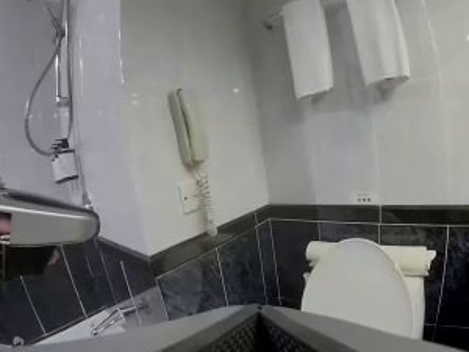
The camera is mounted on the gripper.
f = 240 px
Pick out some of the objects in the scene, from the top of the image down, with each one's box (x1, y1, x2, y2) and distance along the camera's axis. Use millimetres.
beige wall telephone: [169, 89, 217, 235], 614 mm
rolled white towel: [305, 241, 436, 277], 650 mm

